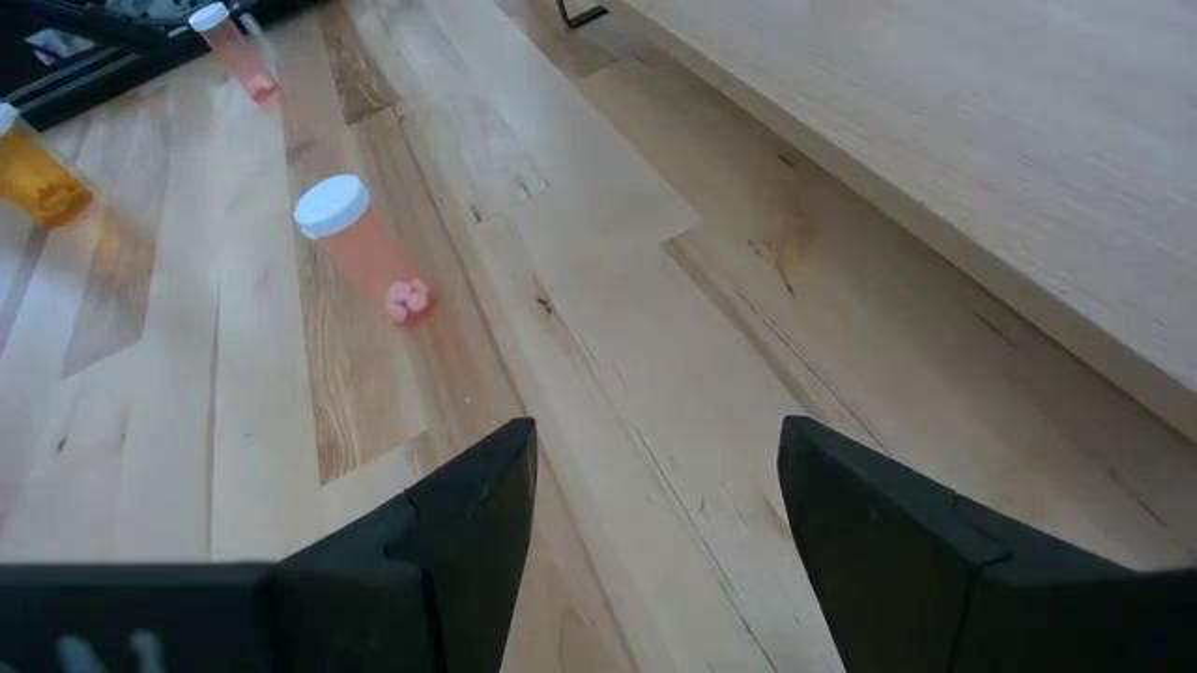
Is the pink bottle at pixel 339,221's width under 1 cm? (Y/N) N
